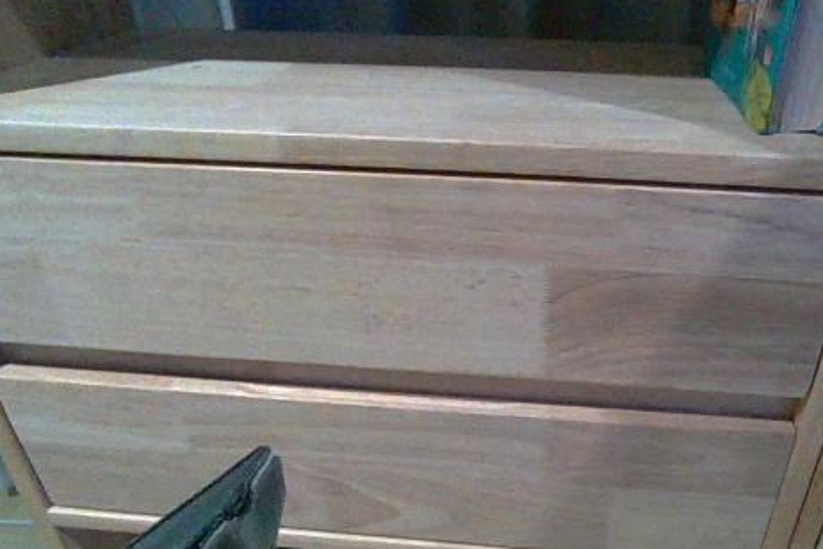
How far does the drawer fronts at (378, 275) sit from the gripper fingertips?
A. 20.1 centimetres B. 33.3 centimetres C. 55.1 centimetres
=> B
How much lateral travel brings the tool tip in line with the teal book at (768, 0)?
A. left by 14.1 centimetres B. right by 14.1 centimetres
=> B
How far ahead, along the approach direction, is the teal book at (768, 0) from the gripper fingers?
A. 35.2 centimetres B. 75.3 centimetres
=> A
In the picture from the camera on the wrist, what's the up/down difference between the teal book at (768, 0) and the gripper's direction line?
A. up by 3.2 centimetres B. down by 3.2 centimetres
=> A
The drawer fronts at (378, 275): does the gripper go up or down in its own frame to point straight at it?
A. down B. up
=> A
